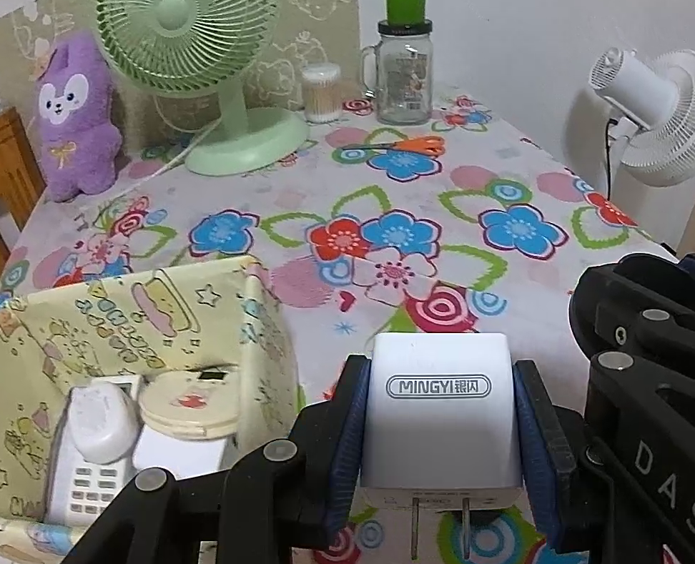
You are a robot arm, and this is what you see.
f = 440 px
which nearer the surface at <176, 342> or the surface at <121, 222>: The surface at <176, 342>.
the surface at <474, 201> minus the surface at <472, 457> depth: 324 mm.
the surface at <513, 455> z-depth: 94 mm.
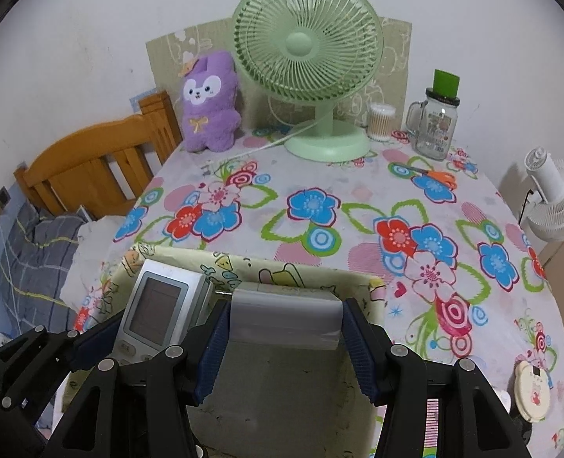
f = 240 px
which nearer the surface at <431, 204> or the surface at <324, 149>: The surface at <431, 204>.
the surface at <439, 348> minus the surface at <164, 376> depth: 118 mm.
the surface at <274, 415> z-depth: 154 mm.
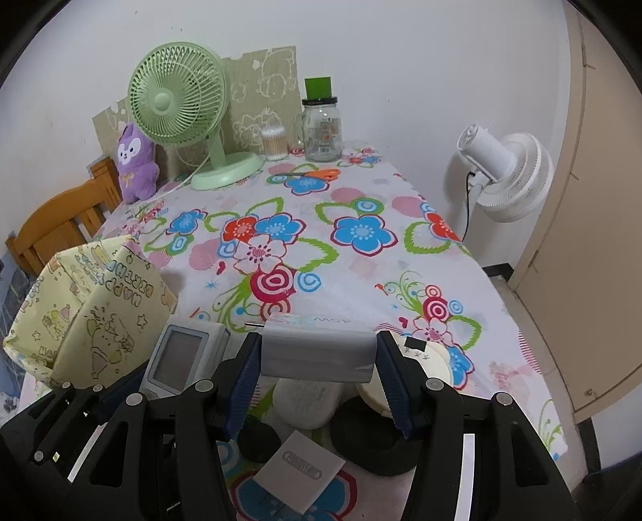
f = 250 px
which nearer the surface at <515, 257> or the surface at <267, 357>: The surface at <267, 357>.
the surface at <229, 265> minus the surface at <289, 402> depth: 127 mm.
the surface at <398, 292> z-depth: 231 mm.
